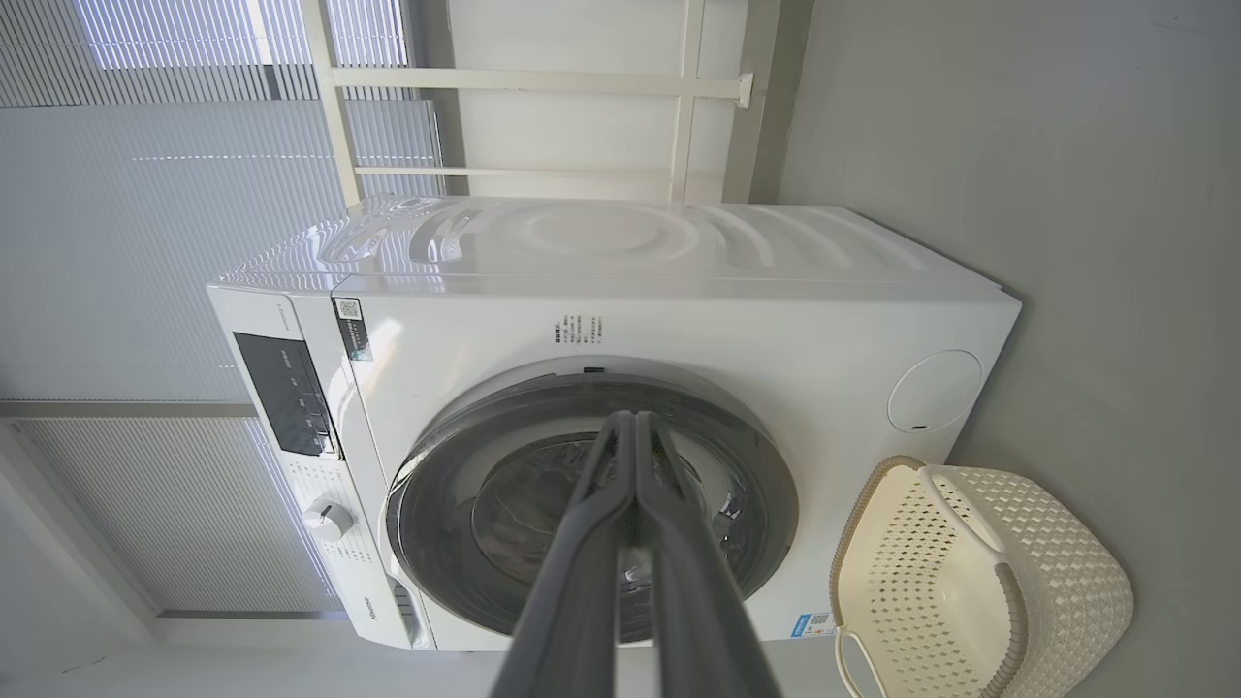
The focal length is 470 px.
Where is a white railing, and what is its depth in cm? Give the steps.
Pixel: (683, 85)
Edges: (322, 102), (748, 102)
Span in the image = 748 - 322 = 426 px
Physical span ≈ 93.5 cm
Depth = focal length × physical span / span in the image = 470 × 93.5 / 426 = 103.2 cm
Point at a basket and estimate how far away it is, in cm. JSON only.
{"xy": [980, 587], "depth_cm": 54.8}
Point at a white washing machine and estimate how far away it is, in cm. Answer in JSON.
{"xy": [450, 326], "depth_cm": 43.6}
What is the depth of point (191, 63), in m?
1.028
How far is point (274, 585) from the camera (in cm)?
192.5
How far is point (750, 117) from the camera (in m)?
1.095
